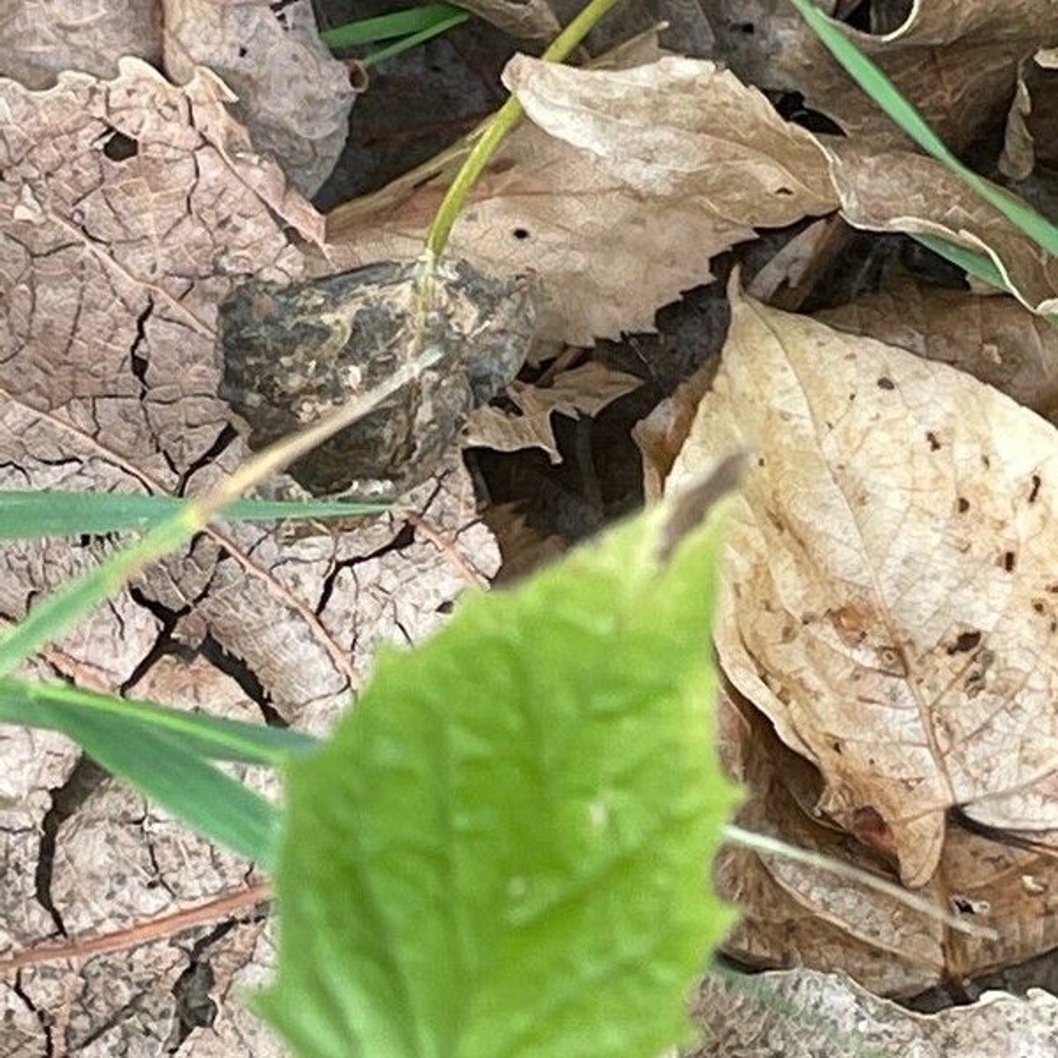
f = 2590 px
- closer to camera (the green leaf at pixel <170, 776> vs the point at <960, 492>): green leaf at pixel <170, 776>
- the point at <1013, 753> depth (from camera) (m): 0.291
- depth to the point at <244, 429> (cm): 29.4
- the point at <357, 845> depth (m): 0.173
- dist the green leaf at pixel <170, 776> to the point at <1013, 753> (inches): 4.2
